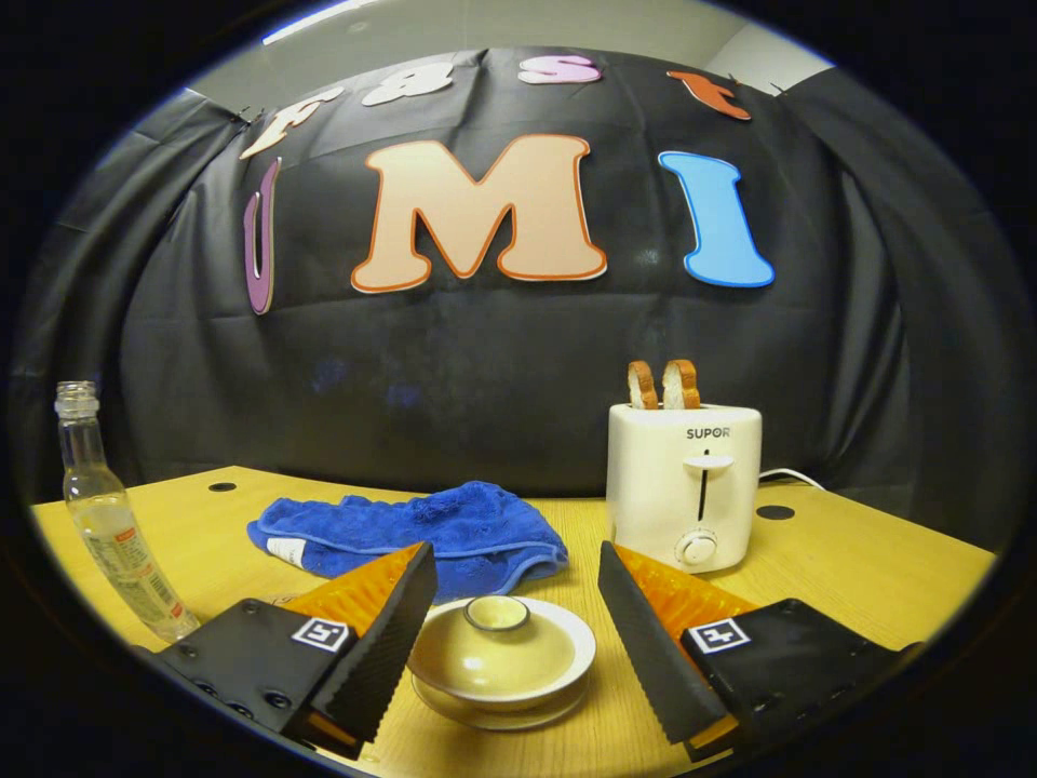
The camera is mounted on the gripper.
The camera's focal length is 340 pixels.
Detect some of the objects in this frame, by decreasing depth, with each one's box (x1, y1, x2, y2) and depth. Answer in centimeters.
- purple letter U: [243, 157, 281, 316]; 44.2 cm
- orange letter M: [351, 134, 607, 293]; 43.1 cm
- blue letter I: [658, 151, 775, 287]; 42.8 cm
- bread slice: [662, 360, 701, 410]; 34.2 cm
- bread slice: [628, 360, 659, 410]; 33.5 cm
- blue towel: [246, 481, 568, 603]; 28.8 cm
- white toaster: [606, 404, 762, 573]; 24.6 cm

